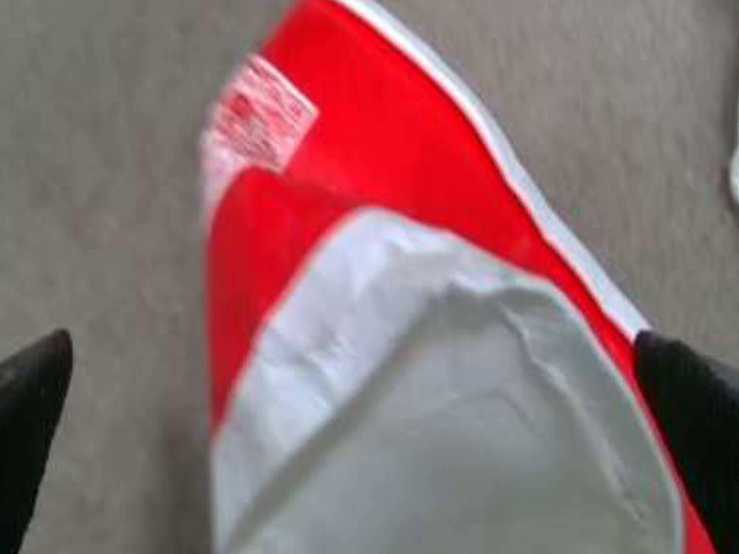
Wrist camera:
**Question:** depth check: the spot at x=132, y=474 beyond the spot at x=45, y=366?
**Answer:** yes

**Question:** In the actual world, the spot at x=45, y=366 is how far from the spot at x=206, y=74? (in mm) Roughly is fine. Reply in plain English.
**Answer:** The distance is about 95 mm.

**Question:** distance from camera to the spot at x=206, y=74? (in mm) Roughly is fine. Reply in plain English.
**Answer:** Depth: 181 mm.

**Question:** please estimate depth for the spot at x=627, y=228
(in mm) Roughly is fine. Reply in plain English.
**Answer:** That's 199 mm.

**Question:** How far is the spot at x=275, y=16 from where the picture was taken? (in mm) Roughly is fine. Reply in plain English.
**Answer:** About 187 mm.

